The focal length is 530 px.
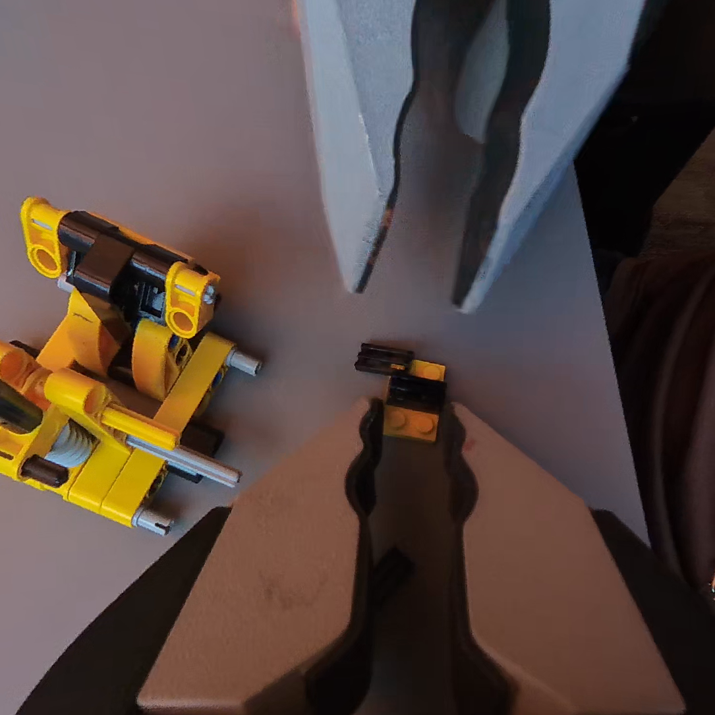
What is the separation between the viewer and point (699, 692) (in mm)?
54

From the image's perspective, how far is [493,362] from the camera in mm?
166

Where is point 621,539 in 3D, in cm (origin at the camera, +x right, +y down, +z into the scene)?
(4.4, 3.0, 7.9)

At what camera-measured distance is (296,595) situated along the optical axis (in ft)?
0.242

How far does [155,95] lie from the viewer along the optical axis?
195 mm

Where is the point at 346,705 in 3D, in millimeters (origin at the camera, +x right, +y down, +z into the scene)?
(-1, 49, 67)

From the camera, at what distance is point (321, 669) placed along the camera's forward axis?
6.3 cm

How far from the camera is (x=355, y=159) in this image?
0.400ft

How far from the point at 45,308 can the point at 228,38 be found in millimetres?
112

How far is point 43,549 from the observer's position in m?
0.133

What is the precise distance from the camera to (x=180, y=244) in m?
0.173

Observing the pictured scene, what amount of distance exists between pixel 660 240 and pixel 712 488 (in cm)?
111.7

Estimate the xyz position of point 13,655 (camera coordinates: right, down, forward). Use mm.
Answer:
(-79, 71, 122)

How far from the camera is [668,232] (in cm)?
117.2
